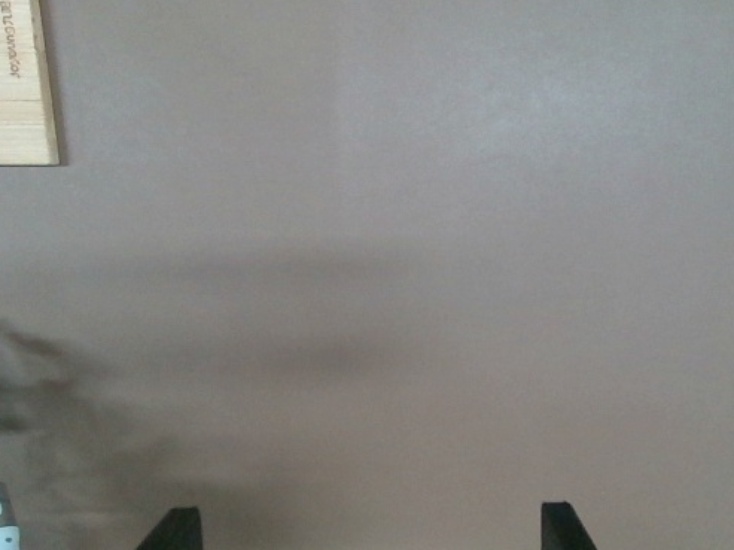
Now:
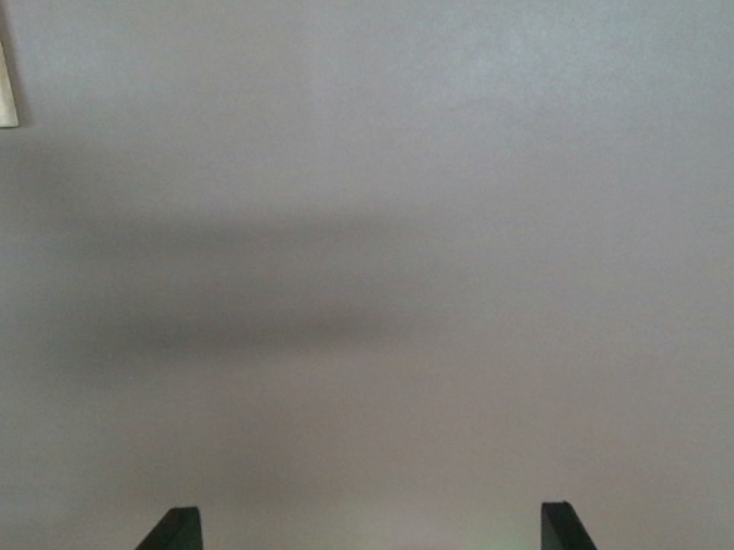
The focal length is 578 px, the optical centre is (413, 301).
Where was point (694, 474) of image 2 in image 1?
[702, 529]
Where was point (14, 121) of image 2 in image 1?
[55, 160]
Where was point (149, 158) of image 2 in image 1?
[181, 199]
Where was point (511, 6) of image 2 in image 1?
[533, 71]
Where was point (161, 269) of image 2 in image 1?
[184, 305]
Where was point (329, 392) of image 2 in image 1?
[342, 433]
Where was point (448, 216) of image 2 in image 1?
[466, 265]
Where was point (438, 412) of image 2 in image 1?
[448, 456]
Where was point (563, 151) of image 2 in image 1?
[579, 207]
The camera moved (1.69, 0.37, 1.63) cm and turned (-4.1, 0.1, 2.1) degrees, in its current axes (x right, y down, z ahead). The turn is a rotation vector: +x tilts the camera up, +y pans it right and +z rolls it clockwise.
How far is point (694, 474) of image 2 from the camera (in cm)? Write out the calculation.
Same point in image 1: (702, 529)
Lens distortion: small
With the camera's turn undone = (702, 529) rotated by (4.1, -0.1, -2.1) degrees = (701, 472)
Parallax in x = 701 − 694 = 7 px, too small to triangulate
Depth ≈ 68.1 cm
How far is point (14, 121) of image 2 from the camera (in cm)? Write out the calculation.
Same point in image 1: (55, 160)
Lens distortion: small
With the camera's turn undone = (55, 160) rotated by (4.1, -0.1, -2.1) degrees = (41, 129)
Parallax in x = 41 − 14 = 27 px
Pixels from centre = 41 − 413 = -372 px
Depth = (focal length × move right − pixels from centre × move ahead) ÷ parallax = (578 × 1.69 − (-372) × 1.63) ÷ 27 = (976.82 − (-606.36)) ÷ 27 = 1583.18 ÷ 27 = 58.6 cm
